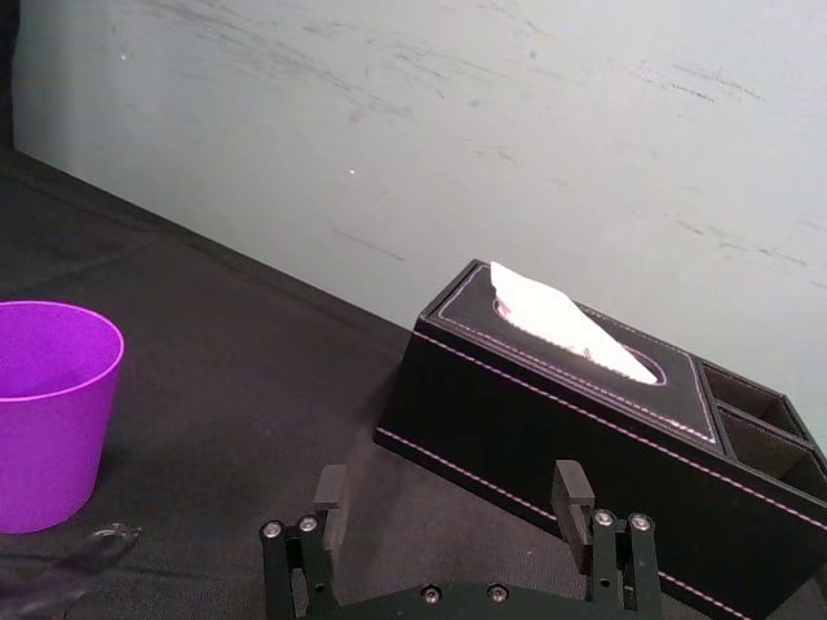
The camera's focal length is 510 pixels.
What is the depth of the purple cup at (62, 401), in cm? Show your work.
Physical span ≈ 9.3 cm
Endpoints: (62, 304), (62, 521)
Span in pixels = 521 - 304 = 217 px
Distance = focal length · physical span / span in pixels = 510 · 9.3 / 217 = 21.9 cm
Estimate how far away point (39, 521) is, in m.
0.21
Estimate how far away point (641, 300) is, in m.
0.63
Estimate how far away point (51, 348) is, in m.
0.22
